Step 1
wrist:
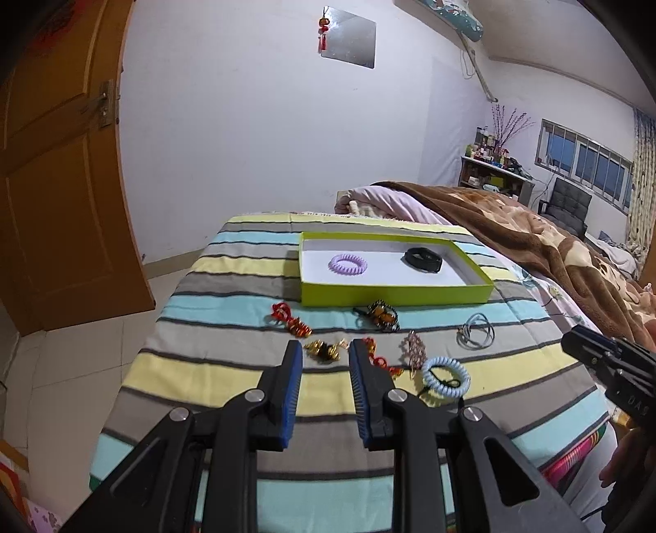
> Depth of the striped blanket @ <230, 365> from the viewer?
Approximately 21.8 cm.
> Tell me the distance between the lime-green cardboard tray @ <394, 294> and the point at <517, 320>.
Approximately 21.3 cm.
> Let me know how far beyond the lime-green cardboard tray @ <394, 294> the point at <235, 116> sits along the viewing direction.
Approximately 72.1 cm.
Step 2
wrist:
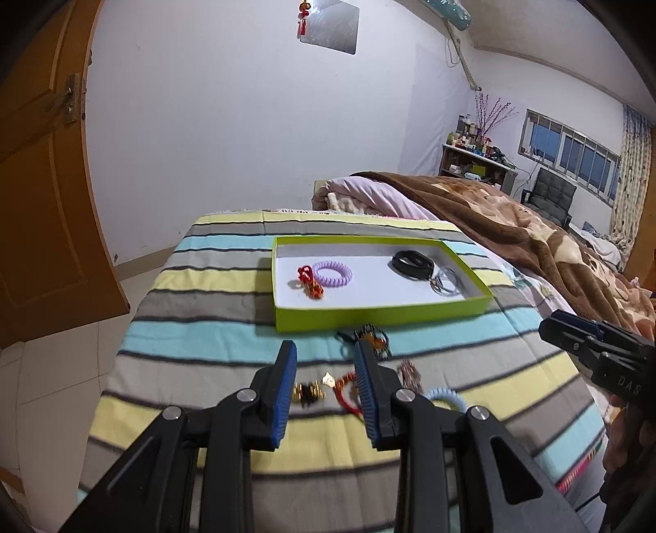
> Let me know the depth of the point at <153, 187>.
Approximately 95.4 cm.
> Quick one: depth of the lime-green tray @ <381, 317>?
Approximately 25.6 cm.
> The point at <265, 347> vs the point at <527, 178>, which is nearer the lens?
The point at <265, 347>.
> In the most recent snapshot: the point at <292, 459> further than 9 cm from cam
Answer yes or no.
Yes.
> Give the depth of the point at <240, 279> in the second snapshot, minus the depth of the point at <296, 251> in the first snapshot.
-10.0 cm.
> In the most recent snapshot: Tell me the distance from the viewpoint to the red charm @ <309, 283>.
Approximately 30.4 cm.
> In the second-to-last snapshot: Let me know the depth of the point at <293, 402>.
Approximately 8.4 cm.
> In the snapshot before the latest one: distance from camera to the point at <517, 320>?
Approximately 29.6 cm.
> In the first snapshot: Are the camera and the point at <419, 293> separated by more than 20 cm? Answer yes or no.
Yes.
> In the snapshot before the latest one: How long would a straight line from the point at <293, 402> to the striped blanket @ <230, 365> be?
Approximately 15.9 cm.
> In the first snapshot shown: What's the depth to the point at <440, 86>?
Approximately 146.4 cm.
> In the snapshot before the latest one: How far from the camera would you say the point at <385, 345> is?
Approximately 25.6 cm.
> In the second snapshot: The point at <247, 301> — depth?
Approximately 28.1 cm.
